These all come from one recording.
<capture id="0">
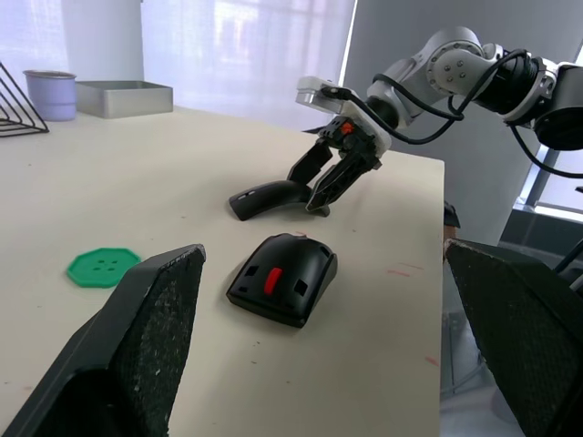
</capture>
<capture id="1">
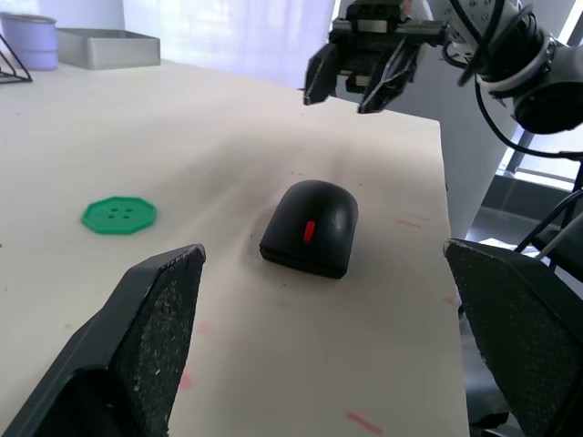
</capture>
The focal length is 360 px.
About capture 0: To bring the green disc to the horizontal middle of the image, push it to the right.
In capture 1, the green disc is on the left.
